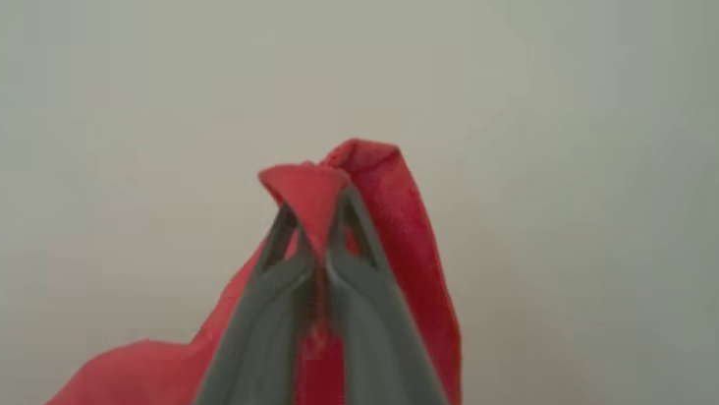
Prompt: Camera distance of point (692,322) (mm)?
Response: 259 mm from the camera.

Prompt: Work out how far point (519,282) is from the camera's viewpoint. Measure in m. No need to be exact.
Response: Roughly 0.27 m.

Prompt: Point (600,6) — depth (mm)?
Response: 220 mm, roughly.

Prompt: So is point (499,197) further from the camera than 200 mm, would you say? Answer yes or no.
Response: Yes.

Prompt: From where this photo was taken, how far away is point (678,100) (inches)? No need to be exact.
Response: I'd say 9 in.

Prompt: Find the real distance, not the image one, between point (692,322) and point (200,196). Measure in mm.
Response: Somewhere around 278 mm.

